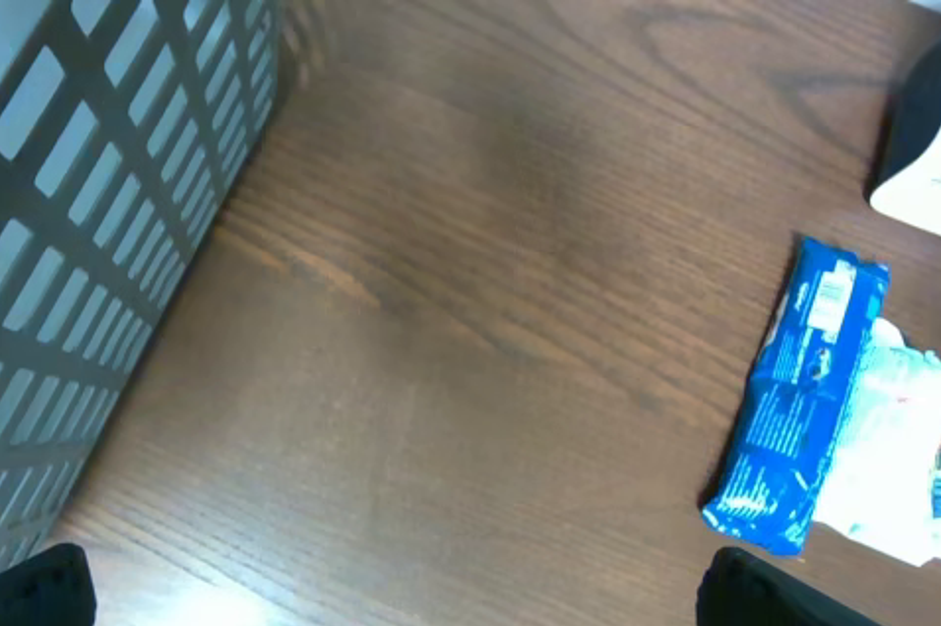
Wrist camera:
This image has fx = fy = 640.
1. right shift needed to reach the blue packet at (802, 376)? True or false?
true
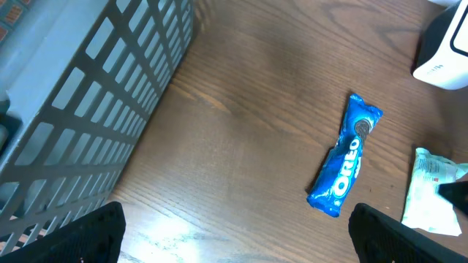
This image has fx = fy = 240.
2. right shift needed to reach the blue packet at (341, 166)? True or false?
true
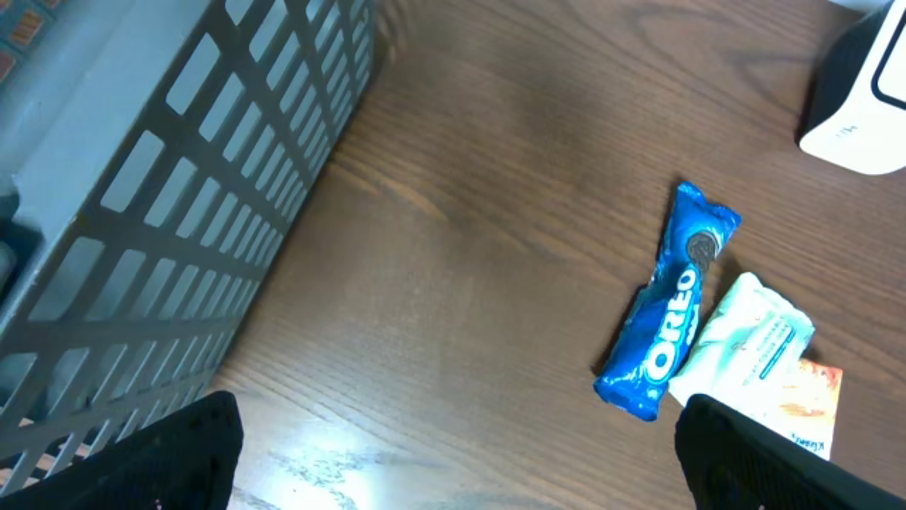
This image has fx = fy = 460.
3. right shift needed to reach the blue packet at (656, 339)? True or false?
true
